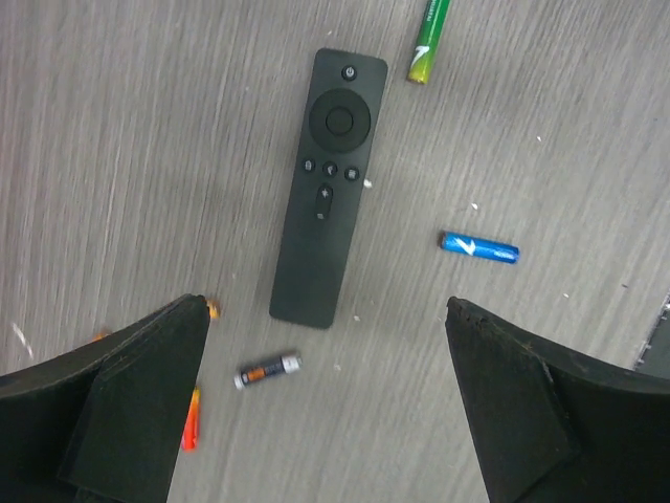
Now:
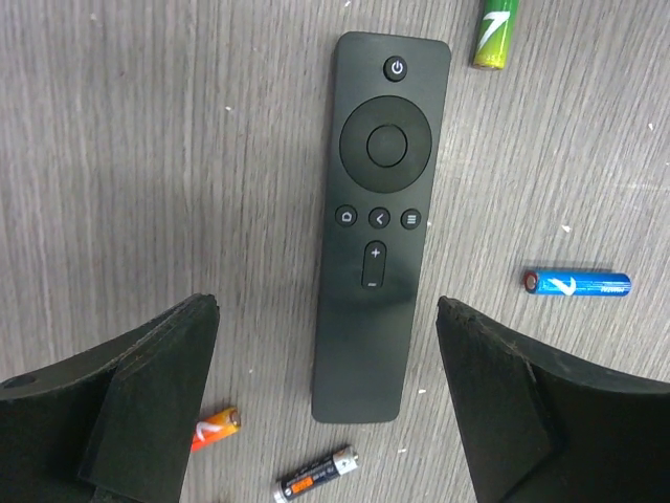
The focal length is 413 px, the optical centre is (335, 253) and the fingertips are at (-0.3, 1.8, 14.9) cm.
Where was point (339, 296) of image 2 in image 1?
[298, 223]
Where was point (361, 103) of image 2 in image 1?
[325, 91]
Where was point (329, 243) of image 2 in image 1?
[295, 182]
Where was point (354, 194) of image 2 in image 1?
[314, 150]
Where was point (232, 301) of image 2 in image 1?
[229, 220]
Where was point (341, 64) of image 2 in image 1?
[316, 66]
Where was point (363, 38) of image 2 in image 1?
[332, 52]
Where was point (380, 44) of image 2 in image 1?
[342, 56]
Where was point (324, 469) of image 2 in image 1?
[273, 364]
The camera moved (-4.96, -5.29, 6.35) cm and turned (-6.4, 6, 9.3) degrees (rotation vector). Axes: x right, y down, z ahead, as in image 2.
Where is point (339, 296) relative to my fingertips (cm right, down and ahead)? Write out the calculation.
In image 1: (298, 223)
Lens distortion: small
Corrected for the turn = (298, 223) rotated by (6.4, -6, -9.3) degrees = (245, 186)
Disparity in y = 186 - 296 = -110 px
Pixels from centre = 186 - 253 = -67 px
Depth = (focal length * move down - pixels from centre * move ahead) / disparity = (413 * (-5.29) - (-67) * 6.35) / (-110) = (-2184.77 - (-425.45)) / (-110) = -1759.32 / (-110) = 16.0 cm
Right of the camera = (x - centre x) * depth / focal length = (339 - 335) * 16.0 / 413 = 0.2 cm
Down from the camera = (y - centre y) * depth / focal length = (296 - 253) * 16.0 / 413 = 1.7 cm
From the fingertips = (right, down, depth) - fingertips = (0.2, 1.7, 16.0) - (-0.3, 1.8, 14.9) = (0.5, -0.1, 1.1) cm
Between the fingers? maybe
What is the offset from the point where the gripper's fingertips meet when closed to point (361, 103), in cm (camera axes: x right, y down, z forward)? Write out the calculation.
In image 1: (325, 91)
Lens distortion: small
Corrected for the turn = (325, 91) rotated by (6.4, -6, -9.3) degrees = (248, 41)
Disparity in x = 248 - 361 = -113 px
Pixels from centre = 248 - 335 = -87 px
Depth = (focal length * move right - pixels from centre * move ahead) / disparity = (413 * (-4.96) - (-87) * 6.35) / (-113) = (-2048.48 - (-552.45)) / (-113) = -1496.03 / (-113) = 13.2 cm
Right of the camera = (x - centre x) * depth / focal length = (361 - 335) * 13.2 / 413 = 0.8 cm
Down from the camera = (y - centre y) * depth / focal length = (103 - 253) * 13.2 / 413 = -4.8 cm
From the fingertips = (right, down, depth) - fingertips = (0.8, -4.8, 13.2) - (-0.3, 1.8, 14.9) = (1.1, -6.6, -1.7) cm
Between the fingers? no
